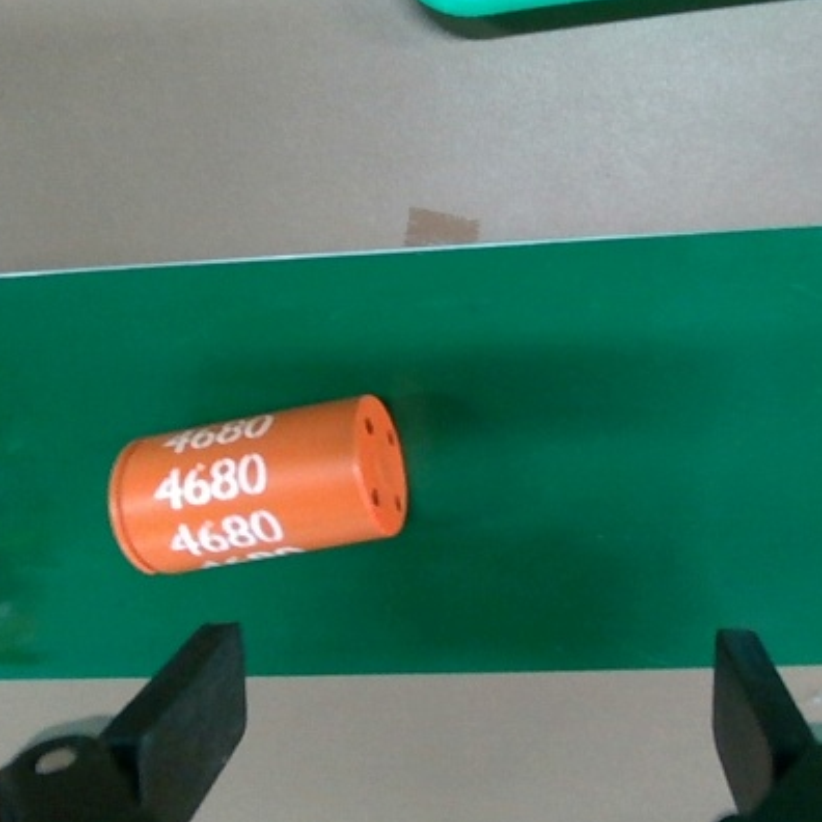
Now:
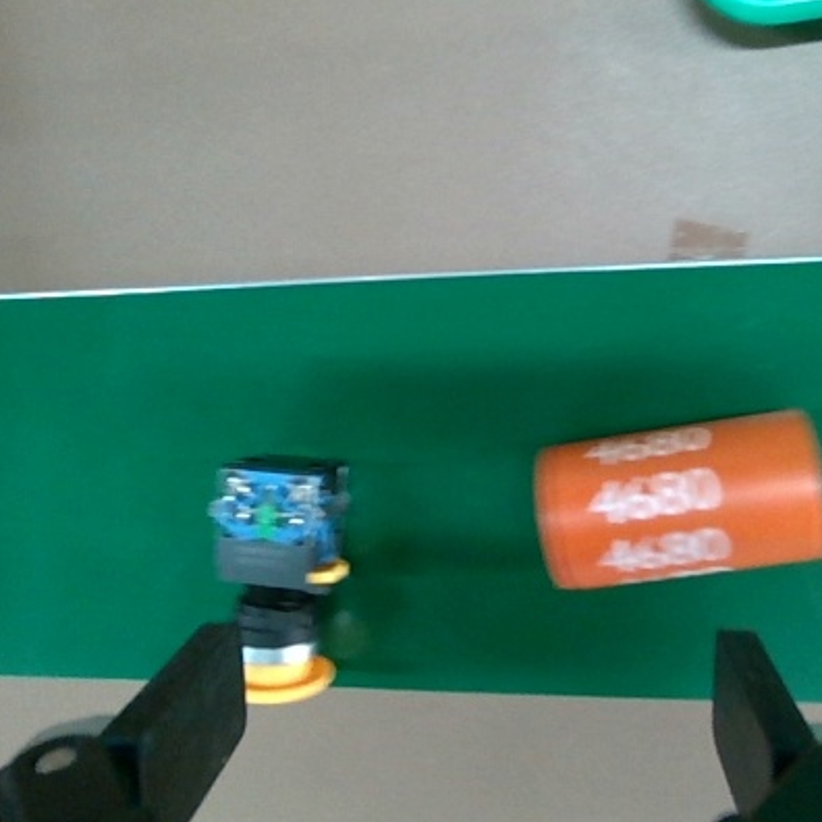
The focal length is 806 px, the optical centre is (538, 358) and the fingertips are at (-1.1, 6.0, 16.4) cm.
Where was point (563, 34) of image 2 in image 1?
[289, 23]
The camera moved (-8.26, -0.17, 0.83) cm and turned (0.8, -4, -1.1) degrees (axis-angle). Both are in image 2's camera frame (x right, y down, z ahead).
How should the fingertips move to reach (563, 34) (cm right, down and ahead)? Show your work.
Match in image 1: (289, 23)
Lens distortion: small
Corrected for the turn = (289, 23) rotated by (-0.8, 4, 1.1) degrees = (357, 38)
Shift in x = 357 - 563 = -206 px
Pixels from centre = 357 - 538 = -181 px
Depth = (focal length * move right - pixels from centre * move ahead) / shift = (806 * (-8.26) - (-181) * 0.83) / (-206) = (-6657.56 - (-150.23)) / (-206) = -6507.33 / (-206) = 31.6 cm
Right of the camera = (x - centre x) * depth / focal length = (563 - 538) * 31.6 / 806 = 1.0 cm
Down from the camera = (y - centre y) * depth / focal length = (34 - 358) * 31.6 / 806 = -12.7 cm
Offset = (right, down, depth) - fingertips = (1.0, -12.7, 31.6) - (-1.1, 6.0, 16.4) = (2.1, -18.7, 15.2) cm
Between the fingers? no
